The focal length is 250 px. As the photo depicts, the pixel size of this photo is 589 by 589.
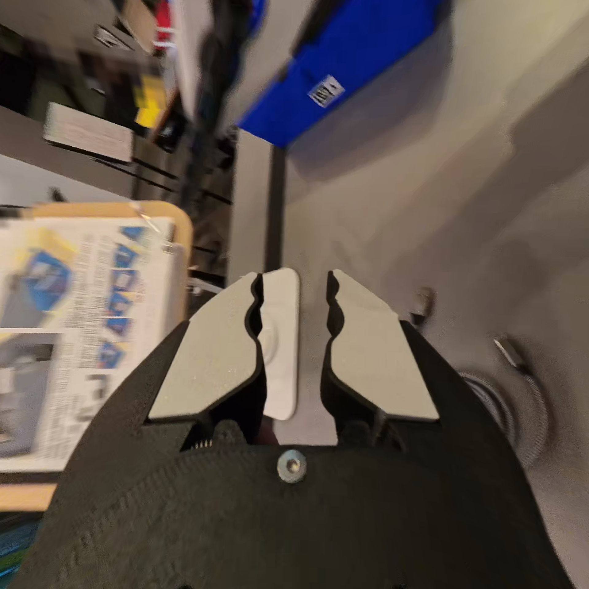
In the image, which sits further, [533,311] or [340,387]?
[533,311]

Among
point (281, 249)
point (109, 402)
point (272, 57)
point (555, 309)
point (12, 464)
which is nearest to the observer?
point (109, 402)

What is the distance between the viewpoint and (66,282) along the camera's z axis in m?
0.291

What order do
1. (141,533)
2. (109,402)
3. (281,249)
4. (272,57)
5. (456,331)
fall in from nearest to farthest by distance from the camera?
(141,533) → (109,402) → (272,57) → (456,331) → (281,249)

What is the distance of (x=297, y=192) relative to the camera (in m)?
0.414

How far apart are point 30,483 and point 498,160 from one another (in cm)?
53.9

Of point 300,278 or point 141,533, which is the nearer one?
point 141,533

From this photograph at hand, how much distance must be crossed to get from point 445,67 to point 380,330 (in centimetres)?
33.6

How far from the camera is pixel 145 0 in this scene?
2.095 m

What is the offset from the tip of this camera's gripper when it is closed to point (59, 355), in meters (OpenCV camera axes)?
(-0.261, 0.078, 0.131)

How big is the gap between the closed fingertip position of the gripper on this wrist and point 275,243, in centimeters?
30.4

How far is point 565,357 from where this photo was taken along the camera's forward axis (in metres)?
0.171

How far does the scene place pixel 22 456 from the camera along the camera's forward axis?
0.825ft

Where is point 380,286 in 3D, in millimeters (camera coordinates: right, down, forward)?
(97, -10, 279)

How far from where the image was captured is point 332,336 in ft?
0.346

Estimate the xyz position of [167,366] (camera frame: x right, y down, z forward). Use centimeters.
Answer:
(-3.8, 2.2, 7.4)

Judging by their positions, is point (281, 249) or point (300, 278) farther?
point (281, 249)

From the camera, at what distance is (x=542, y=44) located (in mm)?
206

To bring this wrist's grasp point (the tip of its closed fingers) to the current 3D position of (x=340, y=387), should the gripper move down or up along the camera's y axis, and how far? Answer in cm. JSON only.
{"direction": "down", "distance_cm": 3.6}

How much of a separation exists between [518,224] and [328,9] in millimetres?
201

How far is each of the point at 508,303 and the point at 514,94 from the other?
0.183m

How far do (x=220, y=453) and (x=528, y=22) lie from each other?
1.262ft

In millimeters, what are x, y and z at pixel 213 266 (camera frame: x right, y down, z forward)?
(-821, -287, 2500)

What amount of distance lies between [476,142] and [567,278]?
0.474 ft

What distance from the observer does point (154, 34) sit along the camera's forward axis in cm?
187.9

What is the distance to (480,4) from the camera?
0.809ft

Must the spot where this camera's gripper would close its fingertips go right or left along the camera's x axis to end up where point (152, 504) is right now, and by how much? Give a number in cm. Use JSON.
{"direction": "left", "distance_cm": 2.6}
